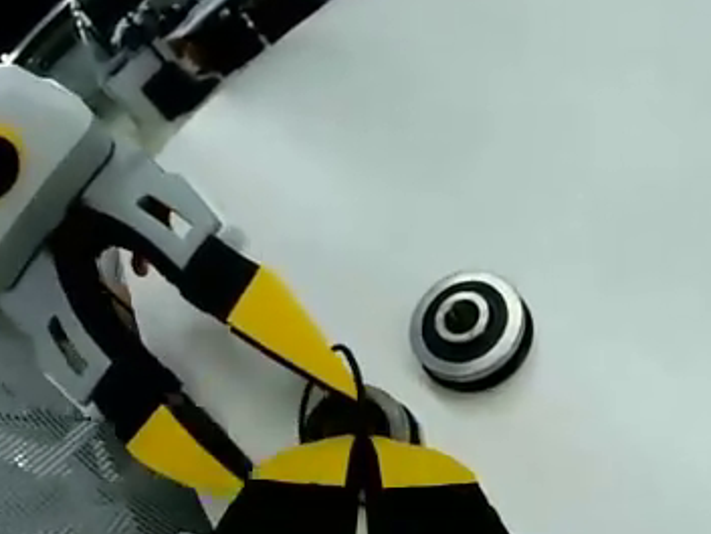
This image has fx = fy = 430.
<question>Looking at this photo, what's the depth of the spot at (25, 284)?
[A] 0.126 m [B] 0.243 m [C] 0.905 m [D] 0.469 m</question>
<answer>[A]</answer>
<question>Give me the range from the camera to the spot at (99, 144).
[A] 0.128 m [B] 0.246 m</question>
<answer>[A]</answer>
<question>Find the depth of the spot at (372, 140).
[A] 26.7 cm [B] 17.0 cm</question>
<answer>[A]</answer>
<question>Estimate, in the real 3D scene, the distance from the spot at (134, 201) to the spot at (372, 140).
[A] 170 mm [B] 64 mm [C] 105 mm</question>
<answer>[A]</answer>
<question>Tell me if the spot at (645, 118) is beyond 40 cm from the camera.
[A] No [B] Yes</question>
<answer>[A]</answer>
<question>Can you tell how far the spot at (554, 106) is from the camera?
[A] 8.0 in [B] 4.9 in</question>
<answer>[A]</answer>
